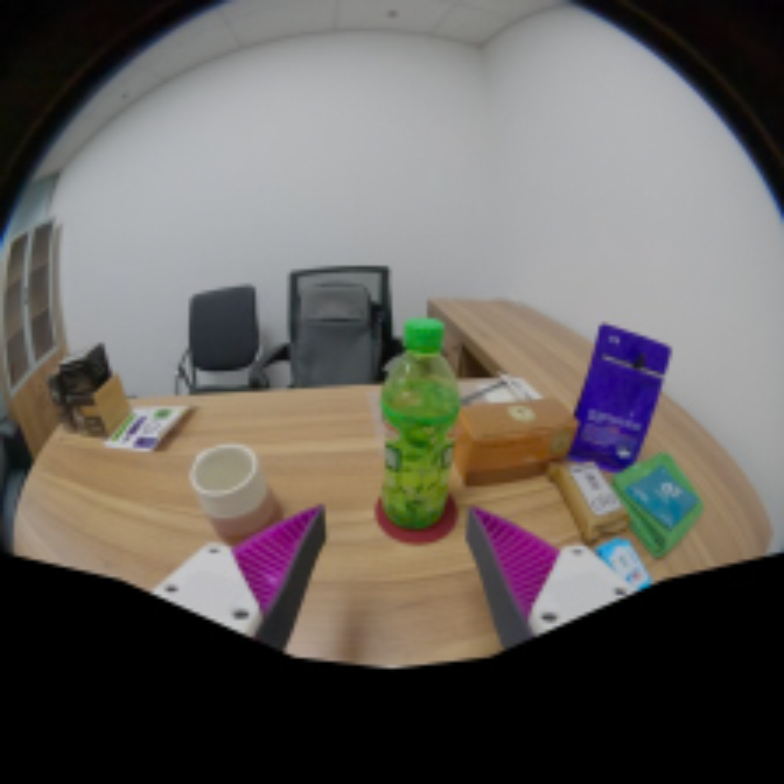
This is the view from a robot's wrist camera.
Q: If the image were flipped left-to-right, on which side of the green bottle at pixel (421, 397) would the white cup be, right or left?
A: right
Q: If you stood in front of the camera looking at it, would the white cup be on your left?
A: no
